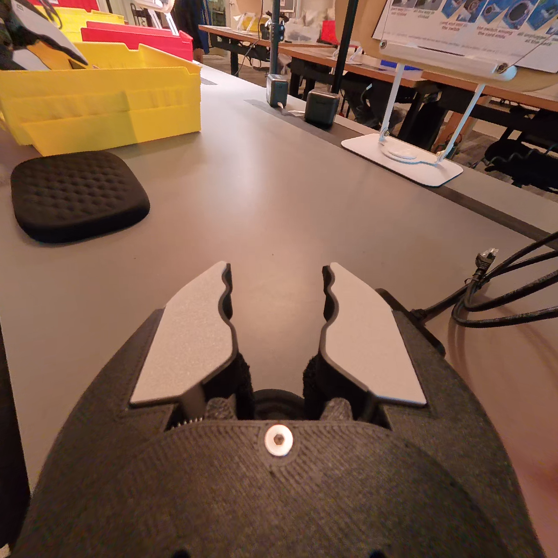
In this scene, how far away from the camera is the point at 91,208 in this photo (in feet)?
0.838

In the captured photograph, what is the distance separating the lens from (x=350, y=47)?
6.619 feet

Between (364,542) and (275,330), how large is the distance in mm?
167

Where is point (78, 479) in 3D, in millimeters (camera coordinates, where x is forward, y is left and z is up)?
(47, 40, -40)

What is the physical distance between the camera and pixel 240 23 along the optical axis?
7.372ft

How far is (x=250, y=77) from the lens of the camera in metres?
3.779

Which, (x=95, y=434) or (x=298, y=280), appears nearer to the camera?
(x=95, y=434)

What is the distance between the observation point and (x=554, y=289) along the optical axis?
0.906 ft

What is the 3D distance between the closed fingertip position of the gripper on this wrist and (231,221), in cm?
17.9

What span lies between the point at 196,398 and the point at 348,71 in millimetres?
2109

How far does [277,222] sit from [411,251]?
174 millimetres

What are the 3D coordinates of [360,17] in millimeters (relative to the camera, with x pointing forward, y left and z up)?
(1513, -527, 1687)

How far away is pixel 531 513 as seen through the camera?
0.141 metres

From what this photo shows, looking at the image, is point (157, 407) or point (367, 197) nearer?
point (157, 407)

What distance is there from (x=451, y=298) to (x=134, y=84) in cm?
51.8

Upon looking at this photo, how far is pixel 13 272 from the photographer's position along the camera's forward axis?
0.703ft

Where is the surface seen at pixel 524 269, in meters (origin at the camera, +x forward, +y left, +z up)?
(0.295, -0.309, 0.012)

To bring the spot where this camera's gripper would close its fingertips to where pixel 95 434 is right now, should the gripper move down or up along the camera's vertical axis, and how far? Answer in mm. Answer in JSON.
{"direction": "down", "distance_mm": 44}

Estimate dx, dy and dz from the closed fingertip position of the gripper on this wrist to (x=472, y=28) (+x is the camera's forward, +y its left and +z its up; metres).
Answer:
(0.191, -0.278, 0.351)

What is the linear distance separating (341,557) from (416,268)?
28.9 centimetres

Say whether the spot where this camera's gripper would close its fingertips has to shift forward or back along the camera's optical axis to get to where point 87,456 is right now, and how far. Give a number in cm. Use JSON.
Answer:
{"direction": "back", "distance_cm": 9.4}

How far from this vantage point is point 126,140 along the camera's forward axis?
0.397 m

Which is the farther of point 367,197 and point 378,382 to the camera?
point 367,197

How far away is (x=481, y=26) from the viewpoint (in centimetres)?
33.0

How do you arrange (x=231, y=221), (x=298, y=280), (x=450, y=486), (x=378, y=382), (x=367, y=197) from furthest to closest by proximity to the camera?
(x=367, y=197), (x=231, y=221), (x=298, y=280), (x=378, y=382), (x=450, y=486)

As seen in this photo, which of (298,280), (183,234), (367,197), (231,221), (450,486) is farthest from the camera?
(367,197)

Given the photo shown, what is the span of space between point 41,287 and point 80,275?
0.095 ft
